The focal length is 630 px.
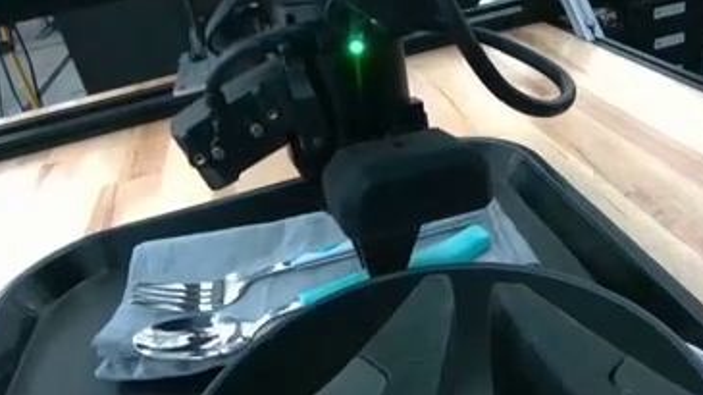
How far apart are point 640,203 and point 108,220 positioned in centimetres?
40.1

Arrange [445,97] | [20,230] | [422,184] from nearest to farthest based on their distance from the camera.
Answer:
[422,184] < [20,230] < [445,97]

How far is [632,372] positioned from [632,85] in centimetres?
53.2

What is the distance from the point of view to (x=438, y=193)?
8.81 inches

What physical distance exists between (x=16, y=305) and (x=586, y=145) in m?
0.402

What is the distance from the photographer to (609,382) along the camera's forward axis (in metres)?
0.066

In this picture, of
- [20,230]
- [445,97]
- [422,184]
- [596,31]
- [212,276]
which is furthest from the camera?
[596,31]

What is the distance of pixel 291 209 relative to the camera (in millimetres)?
455

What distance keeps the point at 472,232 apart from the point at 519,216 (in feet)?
0.215

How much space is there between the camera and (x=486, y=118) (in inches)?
21.48

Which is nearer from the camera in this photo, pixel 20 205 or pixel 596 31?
pixel 20 205

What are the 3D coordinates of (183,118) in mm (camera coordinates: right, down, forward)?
(-70, -34, 273)

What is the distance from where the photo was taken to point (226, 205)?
0.454 meters

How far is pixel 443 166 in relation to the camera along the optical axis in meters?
0.221

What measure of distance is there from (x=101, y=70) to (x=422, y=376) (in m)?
2.963

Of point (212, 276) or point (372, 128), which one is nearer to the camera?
point (372, 128)

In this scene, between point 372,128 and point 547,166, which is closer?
point 372,128

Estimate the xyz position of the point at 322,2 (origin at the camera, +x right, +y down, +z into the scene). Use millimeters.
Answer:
(-11, -78, 252)

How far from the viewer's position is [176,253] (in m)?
0.406

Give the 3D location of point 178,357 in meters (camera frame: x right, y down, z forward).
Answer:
(-0.084, 0.079, 0.317)

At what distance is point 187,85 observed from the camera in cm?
72.3

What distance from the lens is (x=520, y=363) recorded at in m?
0.086

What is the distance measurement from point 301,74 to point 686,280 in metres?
0.222
